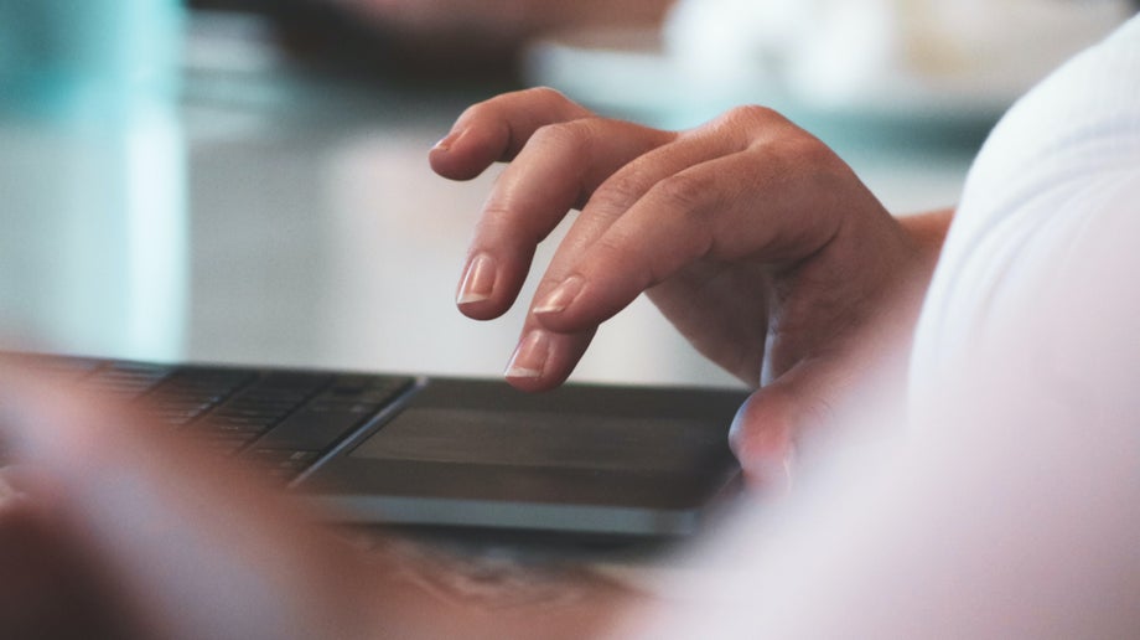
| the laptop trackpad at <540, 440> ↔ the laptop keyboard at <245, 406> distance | 9.2 cm |
